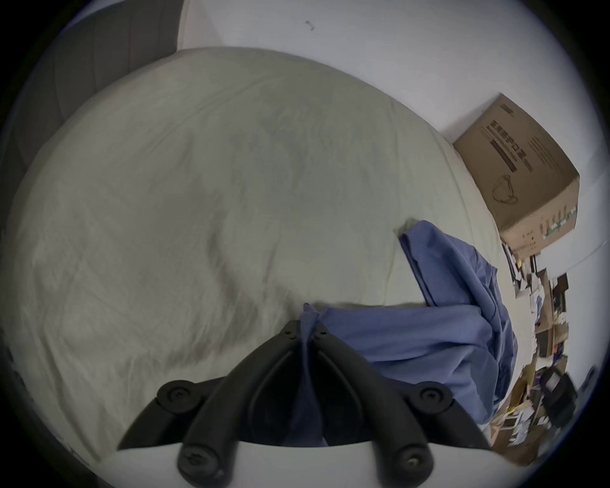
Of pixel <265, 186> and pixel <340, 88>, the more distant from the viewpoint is pixel <340, 88>.
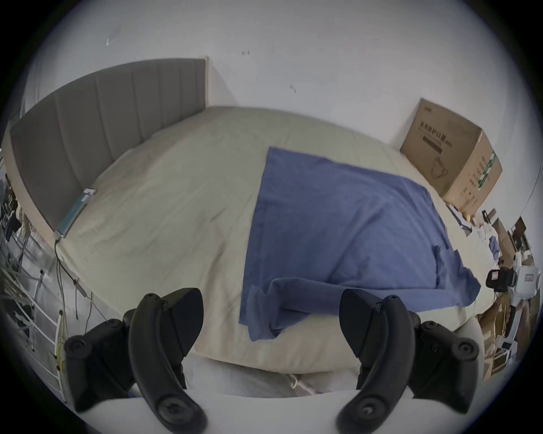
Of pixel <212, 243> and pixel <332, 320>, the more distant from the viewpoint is pixel <212, 243>.
